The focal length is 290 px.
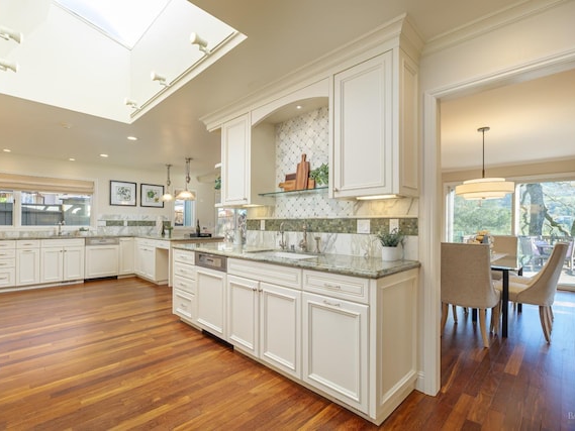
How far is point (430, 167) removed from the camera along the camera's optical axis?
2020mm

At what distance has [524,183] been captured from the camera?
593 cm

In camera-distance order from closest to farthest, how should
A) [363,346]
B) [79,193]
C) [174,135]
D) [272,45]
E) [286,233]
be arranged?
1. [363,346]
2. [272,45]
3. [286,233]
4. [174,135]
5. [79,193]

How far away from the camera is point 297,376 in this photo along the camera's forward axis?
79.5 inches

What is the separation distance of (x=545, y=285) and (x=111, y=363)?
161 inches

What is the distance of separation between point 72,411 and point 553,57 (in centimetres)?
346

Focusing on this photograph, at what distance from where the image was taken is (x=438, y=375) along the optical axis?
2.03 m

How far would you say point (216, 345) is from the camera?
8.99 ft

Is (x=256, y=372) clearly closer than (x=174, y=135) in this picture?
Yes

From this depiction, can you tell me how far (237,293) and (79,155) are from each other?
184 inches

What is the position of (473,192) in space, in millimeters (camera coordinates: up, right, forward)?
(309, 2464, 3928)

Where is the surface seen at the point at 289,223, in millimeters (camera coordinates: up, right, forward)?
(-83, 18, 2976)

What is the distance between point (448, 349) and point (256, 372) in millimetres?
1783

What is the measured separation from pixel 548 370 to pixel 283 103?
3.07 m

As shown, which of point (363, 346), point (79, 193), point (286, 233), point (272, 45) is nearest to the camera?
point (363, 346)

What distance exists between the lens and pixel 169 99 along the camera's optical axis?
113 inches

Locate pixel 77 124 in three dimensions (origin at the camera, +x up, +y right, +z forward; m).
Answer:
(1.14, -2.64, 3.57)

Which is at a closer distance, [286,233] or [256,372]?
[256,372]

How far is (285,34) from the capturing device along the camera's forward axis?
194cm

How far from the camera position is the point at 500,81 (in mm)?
1802

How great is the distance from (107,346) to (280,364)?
1.71 meters

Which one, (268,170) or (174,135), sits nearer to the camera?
(268,170)

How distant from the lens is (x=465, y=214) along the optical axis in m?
6.73
